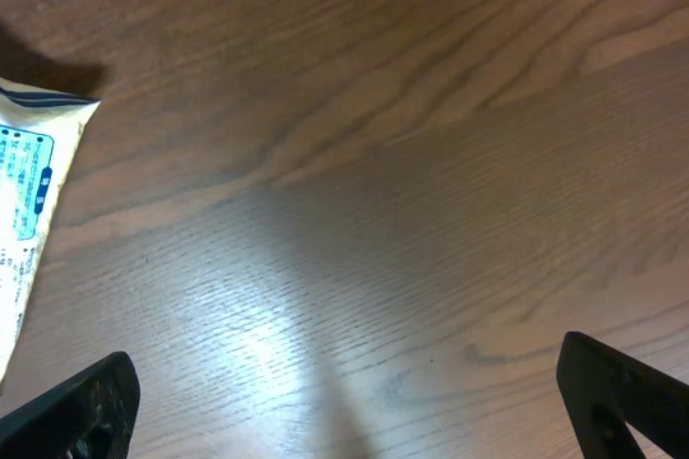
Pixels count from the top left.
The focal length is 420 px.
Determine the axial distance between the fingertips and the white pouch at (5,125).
That'd be 125mm.
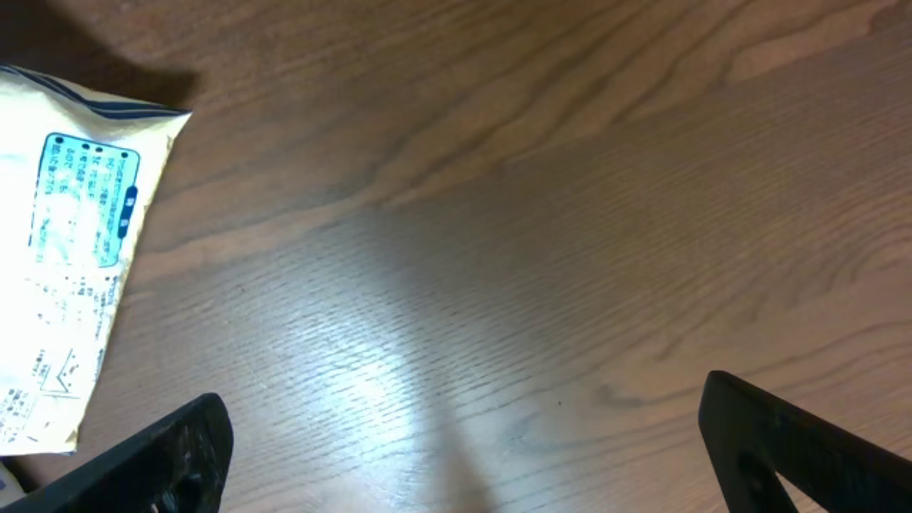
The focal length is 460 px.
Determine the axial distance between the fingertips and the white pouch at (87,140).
That'd be 125mm.
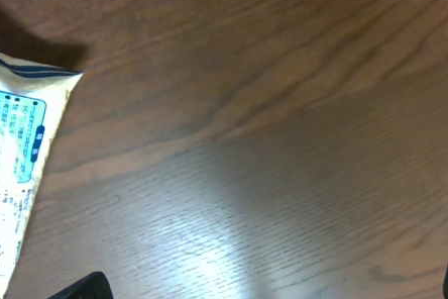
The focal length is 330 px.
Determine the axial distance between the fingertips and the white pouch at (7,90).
That'd be 125mm.
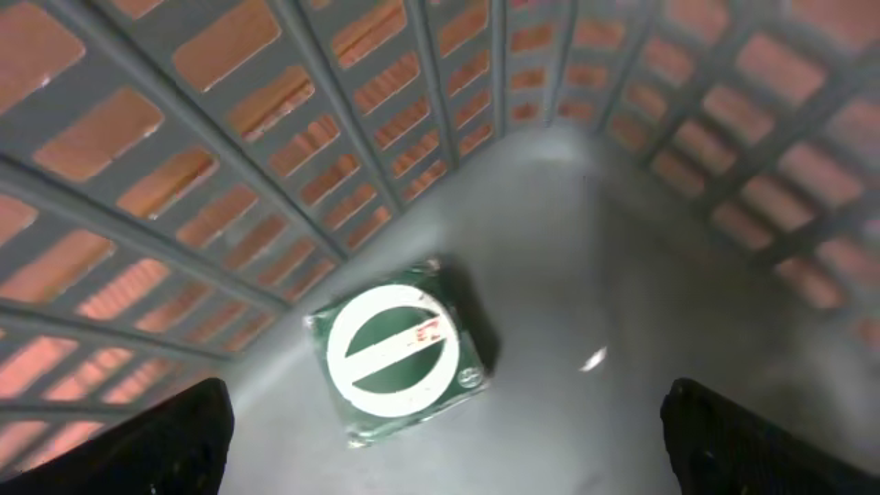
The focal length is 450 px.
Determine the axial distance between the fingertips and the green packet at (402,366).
That'd be 79mm.
